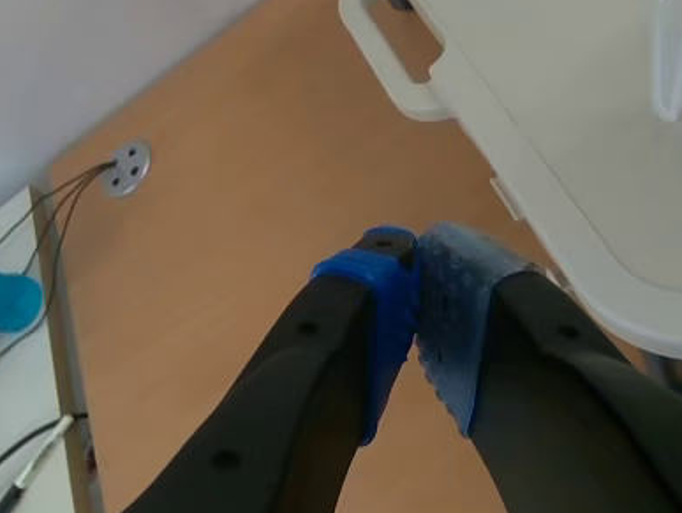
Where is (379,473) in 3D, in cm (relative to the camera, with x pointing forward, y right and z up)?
(55.6, 3.1, -17.2)

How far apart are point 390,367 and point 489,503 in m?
0.44

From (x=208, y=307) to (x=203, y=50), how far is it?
34.9cm

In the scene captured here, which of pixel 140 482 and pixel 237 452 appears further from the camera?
pixel 140 482

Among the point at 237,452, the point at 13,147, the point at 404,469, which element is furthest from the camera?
the point at 13,147

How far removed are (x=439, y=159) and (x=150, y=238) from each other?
1.109 ft

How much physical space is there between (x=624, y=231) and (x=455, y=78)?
0.13m

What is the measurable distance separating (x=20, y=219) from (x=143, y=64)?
253mm

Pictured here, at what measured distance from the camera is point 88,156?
0.88 metres

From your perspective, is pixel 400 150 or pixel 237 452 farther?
pixel 400 150

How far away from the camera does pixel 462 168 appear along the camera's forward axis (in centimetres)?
61.4

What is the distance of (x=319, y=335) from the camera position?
8.7 cm

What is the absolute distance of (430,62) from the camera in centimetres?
42.9

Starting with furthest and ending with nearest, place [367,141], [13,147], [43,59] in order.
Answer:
1. [13,147]
2. [43,59]
3. [367,141]

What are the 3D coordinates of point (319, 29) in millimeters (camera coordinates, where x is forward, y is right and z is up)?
(766, -24, 254)

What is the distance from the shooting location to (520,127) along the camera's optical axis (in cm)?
35.5

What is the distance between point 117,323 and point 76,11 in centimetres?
35.3

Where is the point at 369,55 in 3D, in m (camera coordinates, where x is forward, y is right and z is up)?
(0.439, 0.018, 0.129)

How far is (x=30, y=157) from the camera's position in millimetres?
902

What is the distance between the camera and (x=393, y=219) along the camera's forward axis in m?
0.63

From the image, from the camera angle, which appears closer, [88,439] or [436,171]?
[436,171]

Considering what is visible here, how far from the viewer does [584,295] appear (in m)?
0.31

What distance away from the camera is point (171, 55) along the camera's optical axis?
34.08 inches
